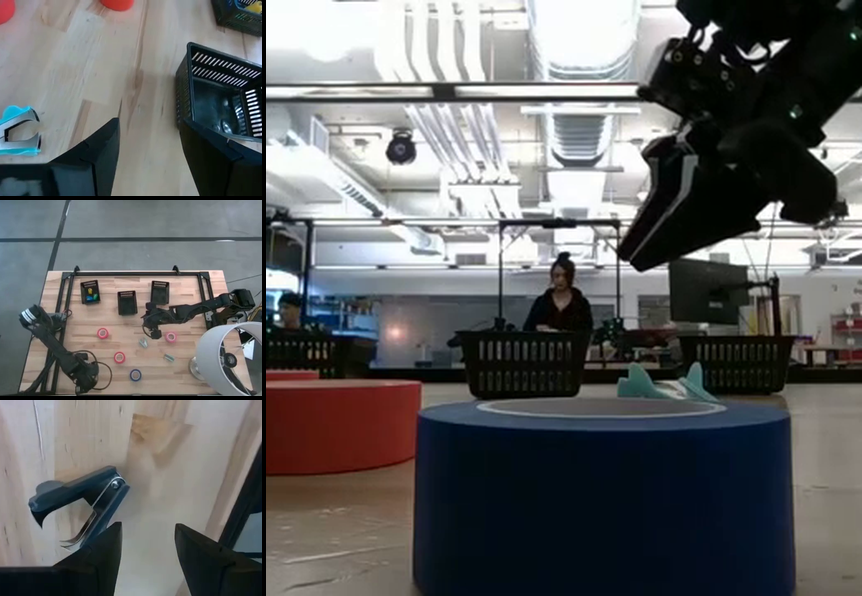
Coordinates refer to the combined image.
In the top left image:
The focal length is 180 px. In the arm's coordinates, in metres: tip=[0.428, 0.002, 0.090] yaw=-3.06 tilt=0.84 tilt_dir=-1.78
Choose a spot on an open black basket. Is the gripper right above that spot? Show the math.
Open black basket: at (237, 103)
Where the gripper would land: (119, 149)
Offset right in the image ≈ 0.189 m
Offset up in the image ≈ 0.081 m
Image right, in the arm's axes = (cos(yaw), sin(yaw)) = (cos(-3.06), sin(-3.06)) = (-0.997, -0.082)
Image up, in the arm's axes = (-sin(yaw), cos(yaw)) = (0.082, -0.997)
Move = offset right × image right + offset up × image up = 0.189 × (-0.997, -0.082) + 0.081 × (0.082, -0.997) = (-0.182, -0.096) m
Target = tip + move = (0.428, 0.002) + (-0.182, -0.096) = (0.246, -0.094) m
Distance to move = √((-0.182)² + (-0.096)²) = 0.206 m
Lined up (within 0.02 m)? 0.206 ≥ 0.02, so no
